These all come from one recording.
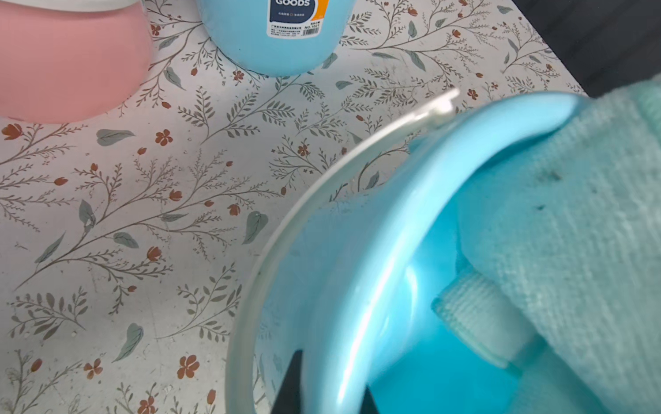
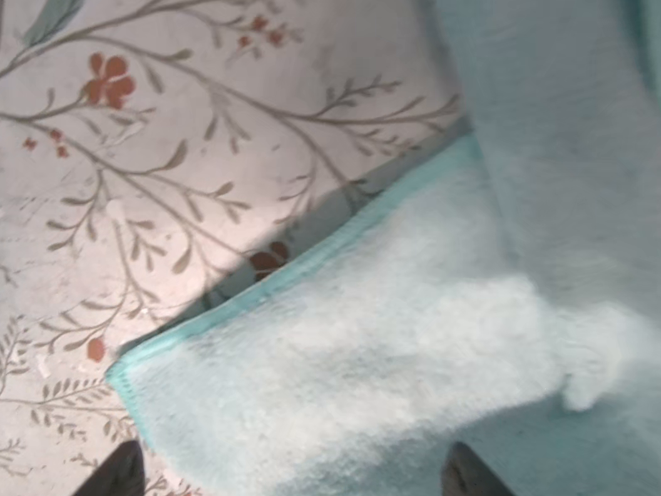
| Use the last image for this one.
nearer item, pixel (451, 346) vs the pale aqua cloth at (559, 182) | pale aqua cloth at (559, 182) |
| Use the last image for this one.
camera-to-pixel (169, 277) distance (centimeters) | 14 |
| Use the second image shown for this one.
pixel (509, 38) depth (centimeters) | 11 |
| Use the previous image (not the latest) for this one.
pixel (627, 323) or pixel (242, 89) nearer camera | pixel (627, 323) |
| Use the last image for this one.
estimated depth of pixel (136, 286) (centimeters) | 15 |
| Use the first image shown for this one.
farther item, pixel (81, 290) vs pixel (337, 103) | pixel (337, 103) |
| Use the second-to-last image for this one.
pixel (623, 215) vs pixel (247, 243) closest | pixel (623, 215) |
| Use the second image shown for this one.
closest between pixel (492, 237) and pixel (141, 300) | pixel (492, 237) |
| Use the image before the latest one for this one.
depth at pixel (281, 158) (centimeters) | 32 |
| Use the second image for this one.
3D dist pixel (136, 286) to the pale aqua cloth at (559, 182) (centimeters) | 14 |
